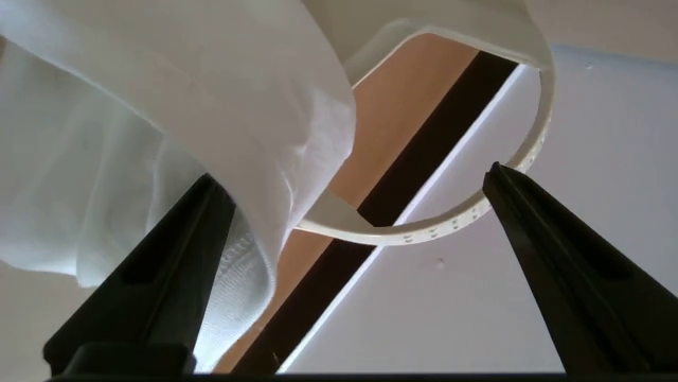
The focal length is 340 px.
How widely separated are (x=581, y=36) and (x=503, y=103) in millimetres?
152

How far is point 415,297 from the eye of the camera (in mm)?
589

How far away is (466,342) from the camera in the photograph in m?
0.51

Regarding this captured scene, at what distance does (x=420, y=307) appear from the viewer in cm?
57.6

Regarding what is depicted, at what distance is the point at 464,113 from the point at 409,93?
0.12 m

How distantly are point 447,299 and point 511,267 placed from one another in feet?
0.36

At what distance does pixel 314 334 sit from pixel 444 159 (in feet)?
1.40

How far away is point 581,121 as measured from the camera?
0.54m

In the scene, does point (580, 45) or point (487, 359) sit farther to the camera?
point (580, 45)

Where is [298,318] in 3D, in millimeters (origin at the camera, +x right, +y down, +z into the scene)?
(-79, 258, 702)

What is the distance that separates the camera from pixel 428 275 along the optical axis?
59.2 centimetres

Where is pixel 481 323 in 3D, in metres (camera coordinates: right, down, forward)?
(0.211, 0.193, 0.505)

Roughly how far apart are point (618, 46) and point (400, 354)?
23.31 inches

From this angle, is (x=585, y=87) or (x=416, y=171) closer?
(x=585, y=87)

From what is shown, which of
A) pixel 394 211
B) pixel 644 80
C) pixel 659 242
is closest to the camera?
pixel 659 242

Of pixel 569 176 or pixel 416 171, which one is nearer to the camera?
pixel 569 176

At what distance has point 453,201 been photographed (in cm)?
62.6

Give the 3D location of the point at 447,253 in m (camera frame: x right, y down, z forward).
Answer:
(0.187, 0.105, 0.589)

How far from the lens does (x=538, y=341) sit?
451 mm

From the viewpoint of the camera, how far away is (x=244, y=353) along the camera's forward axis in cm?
70.4

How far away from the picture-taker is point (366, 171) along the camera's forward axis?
2.221 ft

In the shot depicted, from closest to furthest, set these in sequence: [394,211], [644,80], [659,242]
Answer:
[659,242], [644,80], [394,211]

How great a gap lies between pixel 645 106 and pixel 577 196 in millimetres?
159
